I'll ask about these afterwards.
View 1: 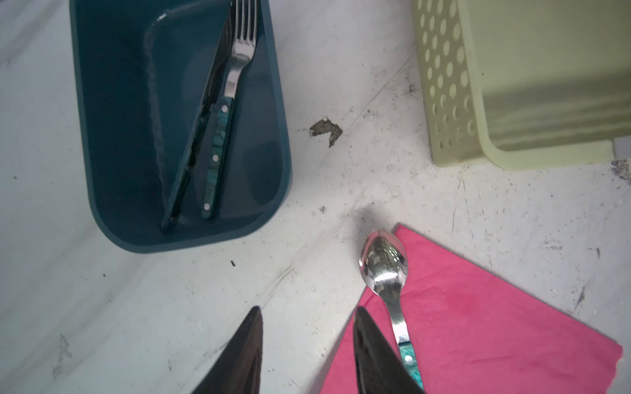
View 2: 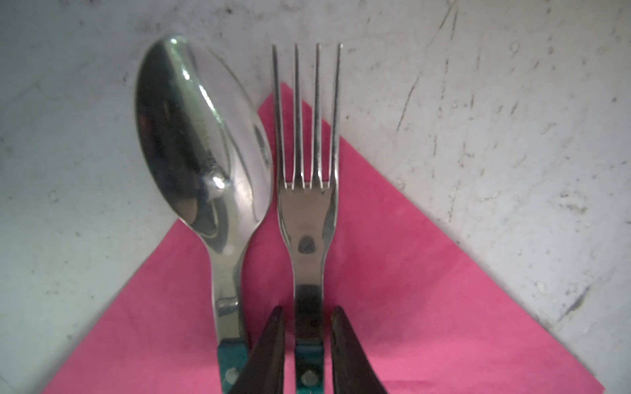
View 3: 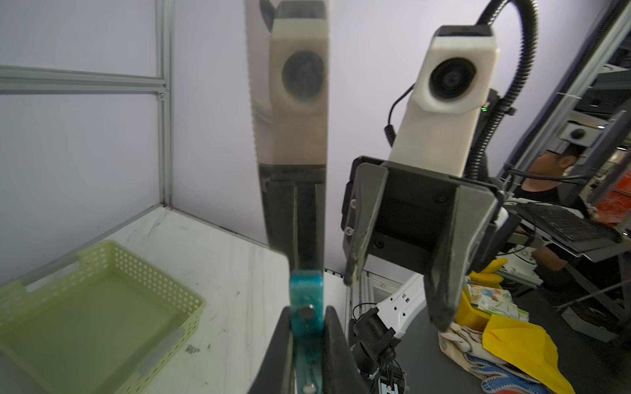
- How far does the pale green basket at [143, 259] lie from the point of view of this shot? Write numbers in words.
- Fifty centimetres
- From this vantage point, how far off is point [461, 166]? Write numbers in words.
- Fifteen centimetres
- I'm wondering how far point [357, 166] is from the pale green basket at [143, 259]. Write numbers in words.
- Fifty-five centimetres
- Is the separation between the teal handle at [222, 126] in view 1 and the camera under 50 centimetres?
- Yes
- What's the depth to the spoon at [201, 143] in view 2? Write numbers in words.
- Seven centimetres
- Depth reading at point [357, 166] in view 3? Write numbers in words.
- Seventeen centimetres
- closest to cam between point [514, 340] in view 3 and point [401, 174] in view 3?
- Point [401, 174] in view 3
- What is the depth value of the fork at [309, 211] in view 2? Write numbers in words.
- Nine centimetres
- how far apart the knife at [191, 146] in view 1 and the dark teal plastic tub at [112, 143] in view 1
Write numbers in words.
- Seven centimetres
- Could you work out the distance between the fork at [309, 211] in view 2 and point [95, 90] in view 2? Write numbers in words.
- Nine centimetres
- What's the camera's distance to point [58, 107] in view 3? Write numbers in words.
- Forty-six centimetres
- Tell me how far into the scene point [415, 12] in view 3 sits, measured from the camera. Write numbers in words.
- Fifty-one centimetres
